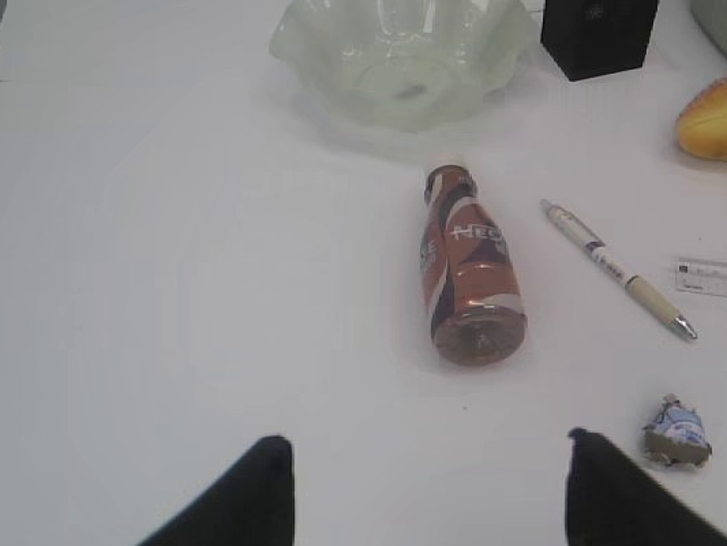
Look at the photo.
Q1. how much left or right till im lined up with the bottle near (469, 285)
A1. right: 2.5 cm

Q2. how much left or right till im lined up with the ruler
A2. right: 18.3 cm

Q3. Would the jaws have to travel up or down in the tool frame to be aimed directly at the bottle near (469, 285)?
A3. down

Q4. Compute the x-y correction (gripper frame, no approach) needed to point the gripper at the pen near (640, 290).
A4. right: 14.0 cm, down: 7.5 cm

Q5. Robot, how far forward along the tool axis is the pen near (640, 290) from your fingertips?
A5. 31.3 cm

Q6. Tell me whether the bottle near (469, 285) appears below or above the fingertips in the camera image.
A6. above

